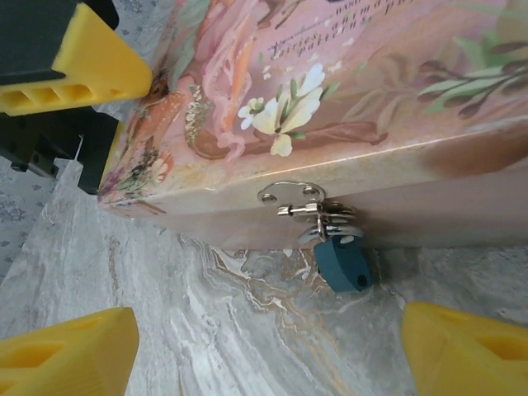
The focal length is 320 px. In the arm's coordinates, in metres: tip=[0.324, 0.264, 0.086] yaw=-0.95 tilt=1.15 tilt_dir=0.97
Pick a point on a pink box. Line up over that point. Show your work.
Pink box: at (346, 91)
Where the gripper would land: (365, 347)
Offset right in the picture ~ 0.043 m (measured parallel to the ground, though from here the point appears left of the landing spot)
Offset up in the picture ~ 0.048 m
Picture right, in the arm's axes = (cos(yaw), sin(yaw)) = (cos(-0.95), sin(-0.95)) = (0.582, -0.813)
Picture up, in the arm's axes = (-sin(yaw), cos(yaw)) = (0.813, 0.582)
Move = offset right * picture right + offset up * picture up = 0.043 * (0.582, -0.813) + 0.048 * (0.813, 0.582) = (0.064, -0.007) m
Target = tip + move = (0.324, 0.264) + (0.064, -0.007) = (0.388, 0.257) m
Distance to move = sqrt(0.064**2 + (-0.007)**2) = 0.064 m
Already lined up (within 0.02 m)? 0.064 >= 0.02, so no
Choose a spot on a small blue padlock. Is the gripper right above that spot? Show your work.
Small blue padlock: at (344, 264)
Where the gripper would land: (365, 347)
Offset right in the picture ~ 0.011 m (measured parallel to the ground, though from here the point appears left of the landing spot)
Offset up in the picture ~ 0.024 m
Picture right, in the arm's axes = (cos(yaw), sin(yaw)) = (cos(-0.95), sin(-0.95)) = (0.582, -0.813)
Picture up, in the arm's axes = (-sin(yaw), cos(yaw)) = (0.813, 0.582)
Move = offset right * picture right + offset up * picture up = 0.011 * (0.582, -0.813) + 0.024 * (0.813, 0.582) = (0.026, 0.005) m
Target = tip + move = (0.324, 0.264) + (0.026, 0.005) = (0.350, 0.269) m
Distance to move = sqrt(0.026**2 + 0.005**2) = 0.026 m
Lined up (within 0.02 m)? 0.026 >= 0.02, so no
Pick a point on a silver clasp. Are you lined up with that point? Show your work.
Silver clasp: at (307, 207)
Where the gripper would land: (365, 347)
Offset right in the picture ~ 0.017 m (measured parallel to the ground, though from here the point appears left of the landing spot)
Offset up in the picture ~ 0.031 m
Picture right, in the arm's axes = (cos(yaw), sin(yaw)) = (cos(-0.95), sin(-0.95)) = (0.582, -0.813)
Picture up, in the arm's axes = (-sin(yaw), cos(yaw)) = (0.813, 0.582)
Move = offset right * picture right + offset up * picture up = 0.017 * (0.582, -0.813) + 0.031 * (0.813, 0.582) = (0.035, 0.004) m
Target = tip + move = (0.324, 0.264) + (0.035, 0.004) = (0.359, 0.268) m
Distance to move = sqrt(0.035**2 + 0.004**2) = 0.035 m
Lined up (within 0.02 m)? 0.035 >= 0.02, so no
